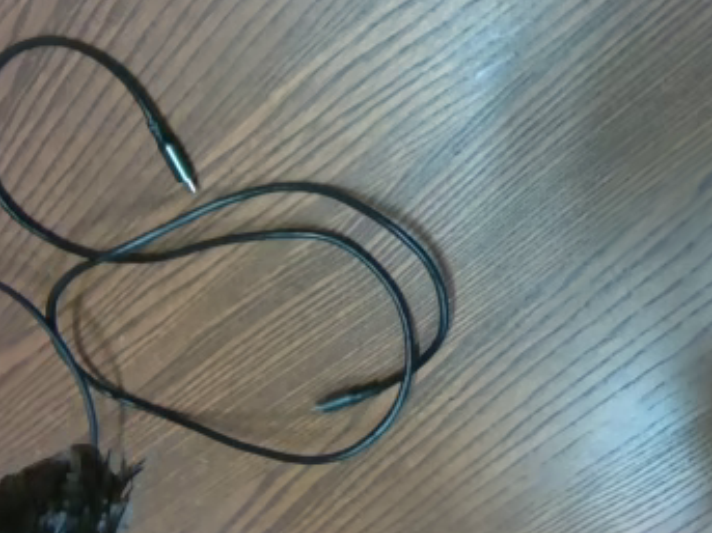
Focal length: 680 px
I need to know which is nearer the camera, the spot at x=582, y=227 or the spot at x=63, y=345.
The spot at x=582, y=227.
depth from camera for the spot at x=532, y=359
357 millimeters.
Is it more than 200 millimeters from the camera to the spot at x=584, y=424? True or false?
True.
If I drew a straight line from the spot at x=63, y=264 to the spot at x=582, y=227, how long would it be?
299 millimeters.
Determine the distance from the spot at x=584, y=424 to the spot at x=532, y=359.
48 millimeters.
